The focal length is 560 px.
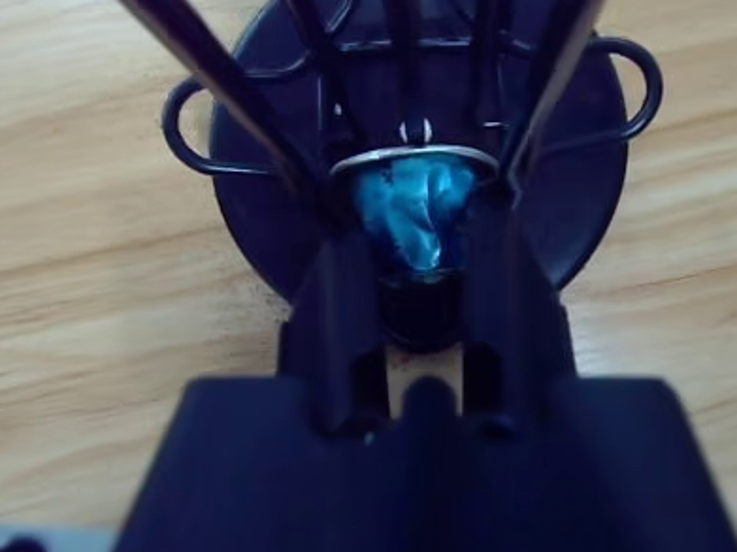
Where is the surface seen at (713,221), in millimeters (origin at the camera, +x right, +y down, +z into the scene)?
(92, -15, 141)

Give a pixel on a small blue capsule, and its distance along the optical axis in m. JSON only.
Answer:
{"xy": [406, 213], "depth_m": 0.111}

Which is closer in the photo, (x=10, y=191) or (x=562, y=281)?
(x=562, y=281)

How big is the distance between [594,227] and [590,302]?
0.02 metres

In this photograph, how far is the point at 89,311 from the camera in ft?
0.53

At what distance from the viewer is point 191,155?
0.14m

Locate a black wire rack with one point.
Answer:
(558, 202)

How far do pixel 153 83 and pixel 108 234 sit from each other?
0.147 ft

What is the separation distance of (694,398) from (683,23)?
10.3cm

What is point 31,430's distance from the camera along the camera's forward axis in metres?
0.16

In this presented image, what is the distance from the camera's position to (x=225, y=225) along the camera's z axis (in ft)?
0.52

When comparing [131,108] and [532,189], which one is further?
[131,108]

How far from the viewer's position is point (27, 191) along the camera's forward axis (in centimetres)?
16.7

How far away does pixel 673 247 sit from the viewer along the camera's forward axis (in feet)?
0.47

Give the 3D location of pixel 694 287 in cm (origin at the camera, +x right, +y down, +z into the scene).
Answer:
(8.6, 0.3, 14.1)

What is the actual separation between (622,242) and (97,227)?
14.5 cm

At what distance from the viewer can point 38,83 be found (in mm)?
169

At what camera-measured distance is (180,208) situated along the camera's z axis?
16.1cm
